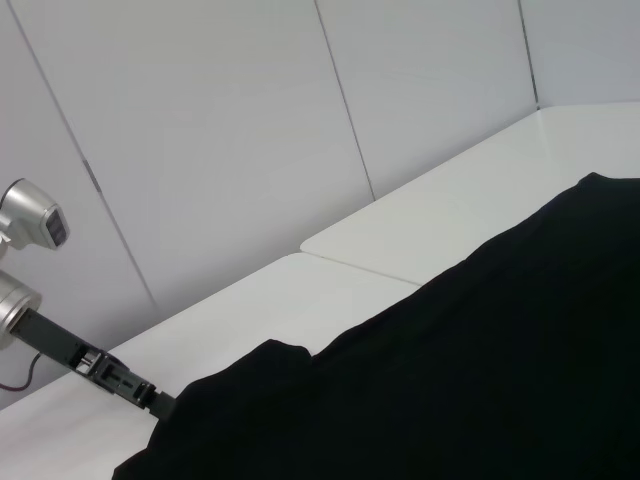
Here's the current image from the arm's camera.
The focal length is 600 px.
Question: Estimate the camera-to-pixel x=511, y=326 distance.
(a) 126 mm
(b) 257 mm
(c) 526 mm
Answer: (c)

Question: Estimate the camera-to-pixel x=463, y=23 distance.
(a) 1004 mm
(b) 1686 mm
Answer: (a)

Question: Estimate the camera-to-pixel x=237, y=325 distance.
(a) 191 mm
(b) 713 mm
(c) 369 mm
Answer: (b)

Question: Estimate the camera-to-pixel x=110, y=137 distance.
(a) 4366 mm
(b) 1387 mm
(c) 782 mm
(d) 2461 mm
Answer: (c)

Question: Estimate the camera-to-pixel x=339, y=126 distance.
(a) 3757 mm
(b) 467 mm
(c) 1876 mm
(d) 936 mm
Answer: (d)

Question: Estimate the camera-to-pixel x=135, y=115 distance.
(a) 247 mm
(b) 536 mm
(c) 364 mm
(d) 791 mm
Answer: (d)

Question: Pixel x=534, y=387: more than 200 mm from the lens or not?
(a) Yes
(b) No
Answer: (a)

